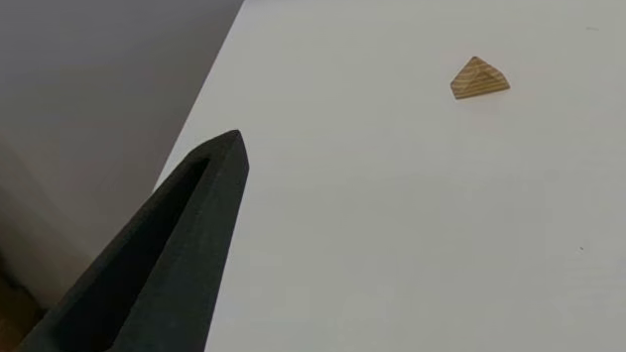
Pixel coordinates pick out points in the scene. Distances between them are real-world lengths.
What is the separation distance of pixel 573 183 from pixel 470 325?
0.138 m

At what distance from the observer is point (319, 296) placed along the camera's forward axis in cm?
40.5

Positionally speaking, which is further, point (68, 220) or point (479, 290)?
point (68, 220)

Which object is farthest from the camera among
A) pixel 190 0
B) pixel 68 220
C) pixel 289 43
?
pixel 68 220

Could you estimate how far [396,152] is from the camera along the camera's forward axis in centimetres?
49.1

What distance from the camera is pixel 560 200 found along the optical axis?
418 millimetres

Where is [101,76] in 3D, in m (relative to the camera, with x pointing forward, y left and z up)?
(0.881, 0.259, 0.126)

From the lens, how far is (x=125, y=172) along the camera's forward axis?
1.001m

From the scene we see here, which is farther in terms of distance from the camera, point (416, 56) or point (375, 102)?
point (416, 56)

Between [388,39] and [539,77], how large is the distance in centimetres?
15.8

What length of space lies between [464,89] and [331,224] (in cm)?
17.3

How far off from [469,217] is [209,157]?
33.6cm

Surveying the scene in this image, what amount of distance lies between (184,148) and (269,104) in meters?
0.079

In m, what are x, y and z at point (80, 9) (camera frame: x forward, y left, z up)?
(0.816, 0.263, 0.195)

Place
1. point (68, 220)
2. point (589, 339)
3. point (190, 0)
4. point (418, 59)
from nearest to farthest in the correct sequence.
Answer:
1. point (589, 339)
2. point (418, 59)
3. point (190, 0)
4. point (68, 220)

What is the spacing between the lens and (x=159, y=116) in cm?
91.6

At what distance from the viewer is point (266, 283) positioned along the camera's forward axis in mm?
423

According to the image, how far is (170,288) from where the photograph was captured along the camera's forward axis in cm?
8.9

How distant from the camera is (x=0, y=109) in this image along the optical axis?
37.49 inches

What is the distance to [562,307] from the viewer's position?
35.7 centimetres

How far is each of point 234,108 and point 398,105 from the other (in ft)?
0.467

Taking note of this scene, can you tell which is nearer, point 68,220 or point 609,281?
point 609,281

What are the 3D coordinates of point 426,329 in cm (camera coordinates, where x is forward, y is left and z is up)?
(36.9, -6.6, -9.0)
